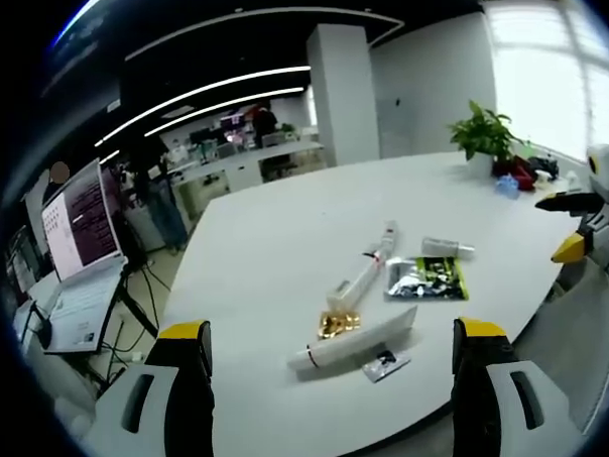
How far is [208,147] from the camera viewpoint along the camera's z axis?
14.556 feet

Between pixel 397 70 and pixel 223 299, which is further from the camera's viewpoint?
pixel 397 70

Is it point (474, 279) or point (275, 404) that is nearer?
point (275, 404)

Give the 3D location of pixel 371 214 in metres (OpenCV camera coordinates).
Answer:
(0.199, -0.042, 0.615)

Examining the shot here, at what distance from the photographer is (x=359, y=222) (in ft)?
1.909

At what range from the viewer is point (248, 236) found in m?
0.636

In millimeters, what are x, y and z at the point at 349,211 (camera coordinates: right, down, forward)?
(140, -54, 659)

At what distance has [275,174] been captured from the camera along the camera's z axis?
11.506 feet

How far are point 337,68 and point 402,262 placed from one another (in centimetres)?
273.5

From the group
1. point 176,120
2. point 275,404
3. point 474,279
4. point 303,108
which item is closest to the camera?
point 275,404

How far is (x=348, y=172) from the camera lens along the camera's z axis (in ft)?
3.525

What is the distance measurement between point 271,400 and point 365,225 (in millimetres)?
471

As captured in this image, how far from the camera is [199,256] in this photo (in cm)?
58.4

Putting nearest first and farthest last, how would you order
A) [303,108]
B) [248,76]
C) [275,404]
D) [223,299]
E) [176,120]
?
[275,404] < [223,299] < [248,76] < [176,120] < [303,108]

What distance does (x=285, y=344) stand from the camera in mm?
296

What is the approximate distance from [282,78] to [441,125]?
4.299 m

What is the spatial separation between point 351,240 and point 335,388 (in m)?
0.353

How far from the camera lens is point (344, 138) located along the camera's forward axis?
2654mm

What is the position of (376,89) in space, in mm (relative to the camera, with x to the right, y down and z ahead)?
(1138, -2334, 2873)

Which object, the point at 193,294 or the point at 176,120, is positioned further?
the point at 176,120

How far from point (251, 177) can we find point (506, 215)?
2.294 m

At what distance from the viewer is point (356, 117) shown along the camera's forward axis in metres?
2.537

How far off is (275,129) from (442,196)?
148.64 inches
